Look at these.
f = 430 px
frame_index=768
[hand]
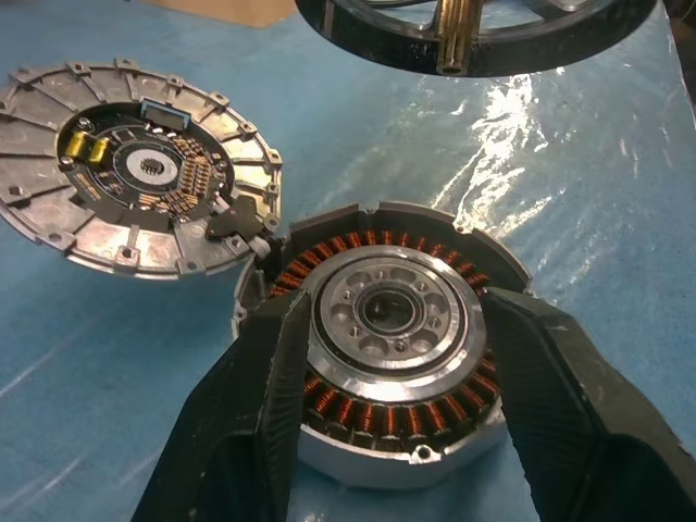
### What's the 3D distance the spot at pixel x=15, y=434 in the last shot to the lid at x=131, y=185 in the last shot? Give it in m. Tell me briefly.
Close to 0.085 m.

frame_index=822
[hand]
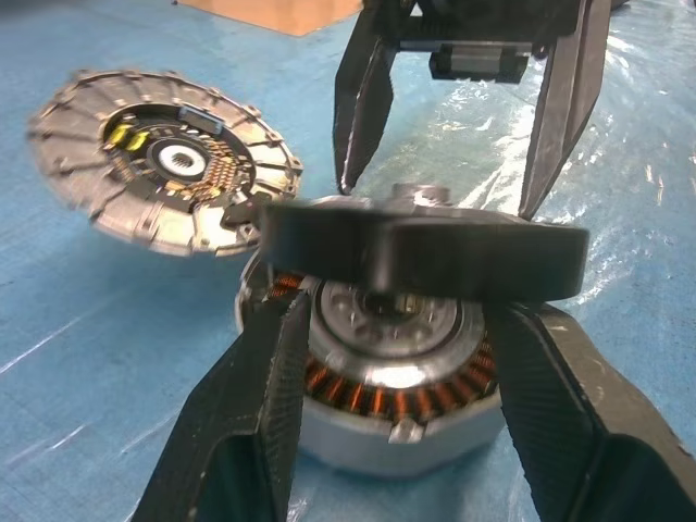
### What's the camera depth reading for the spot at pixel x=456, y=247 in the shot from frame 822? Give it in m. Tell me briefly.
Approximately 0.081 m.

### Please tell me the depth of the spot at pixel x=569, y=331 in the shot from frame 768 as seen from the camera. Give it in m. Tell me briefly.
Roughly 0.075 m from the viewpoint.

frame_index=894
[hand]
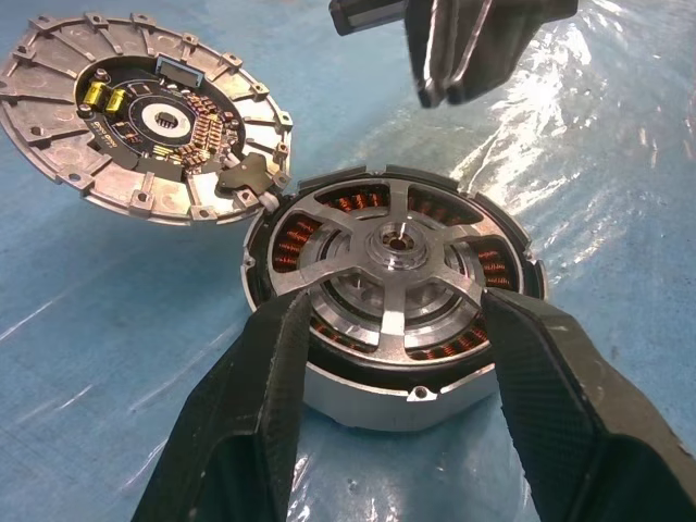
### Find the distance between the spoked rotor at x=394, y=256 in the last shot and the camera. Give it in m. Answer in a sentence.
It's 0.134 m away.

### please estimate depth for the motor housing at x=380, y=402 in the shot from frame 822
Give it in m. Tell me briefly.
Close to 0.112 m.

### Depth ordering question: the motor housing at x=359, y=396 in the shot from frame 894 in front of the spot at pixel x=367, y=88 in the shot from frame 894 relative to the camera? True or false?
true

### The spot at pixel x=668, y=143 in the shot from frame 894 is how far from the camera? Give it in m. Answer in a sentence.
The depth is 0.258 m.

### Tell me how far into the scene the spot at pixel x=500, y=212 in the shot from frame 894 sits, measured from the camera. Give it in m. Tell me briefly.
0.154 m from the camera.

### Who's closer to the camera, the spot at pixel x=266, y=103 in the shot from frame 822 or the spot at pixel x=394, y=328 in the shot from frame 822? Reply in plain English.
The spot at pixel x=394, y=328 in the shot from frame 822, by the look of it.

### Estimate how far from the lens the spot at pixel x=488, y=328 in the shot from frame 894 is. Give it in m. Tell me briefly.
Around 0.105 m.

